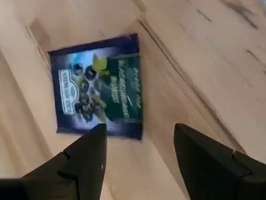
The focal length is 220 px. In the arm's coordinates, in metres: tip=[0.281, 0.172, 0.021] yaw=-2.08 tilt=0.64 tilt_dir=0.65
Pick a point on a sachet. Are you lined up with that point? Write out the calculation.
Sachet: at (99, 93)
Going straight down, the gripper lands at: (163, 121)
Gap right in the image ≈ -0.045 m
Gap up in the image ≈ 0.014 m
Image right, in the arm's axes = (cos(yaw), sin(yaw)) = (cos(-2.08), sin(-2.08)) = (-0.487, -0.873)
Image up, in the arm's axes = (-sin(yaw), cos(yaw)) = (0.873, -0.487)
Move = gap right × image right + gap up × image up = -0.045 × (-0.487, -0.873) + 0.014 × (0.873, -0.487) = (0.034, 0.032) m
Goal = tip + move = (0.281, 0.172) + (0.034, 0.032) = (0.315, 0.204) m
Distance to move = √(0.034² + 0.032²) = 0.047 m
Lined up (within 0.02 m)? 0.047 ≥ 0.02, so no
